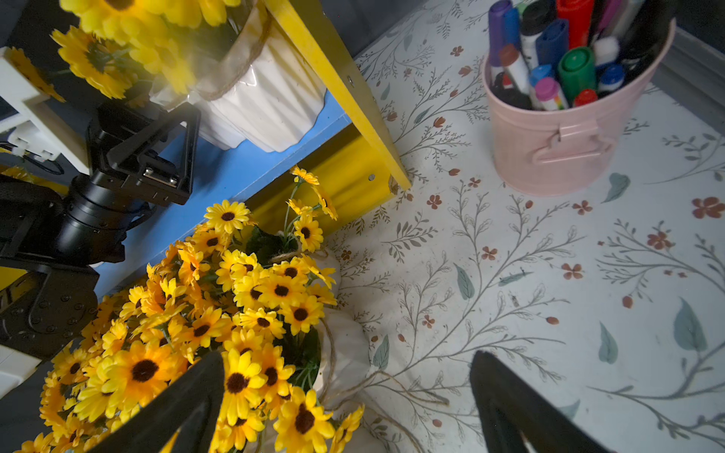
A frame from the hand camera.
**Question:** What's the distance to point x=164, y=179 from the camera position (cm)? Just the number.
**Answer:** 25.4

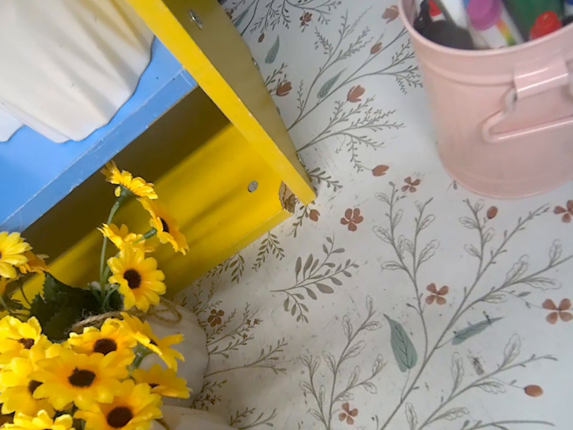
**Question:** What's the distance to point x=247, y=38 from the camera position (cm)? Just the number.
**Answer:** 45.2

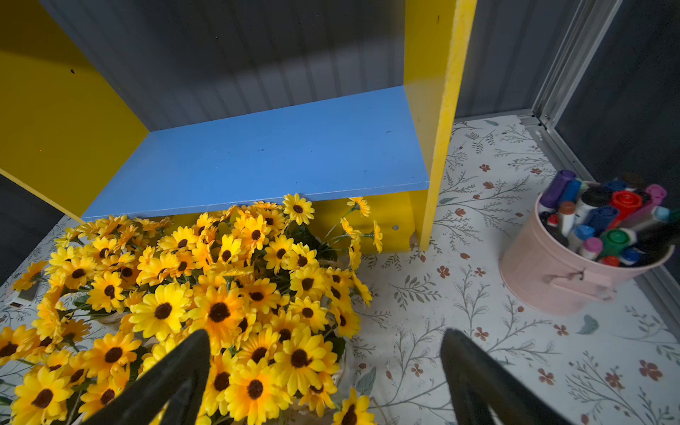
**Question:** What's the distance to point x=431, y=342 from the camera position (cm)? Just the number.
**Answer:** 29.2

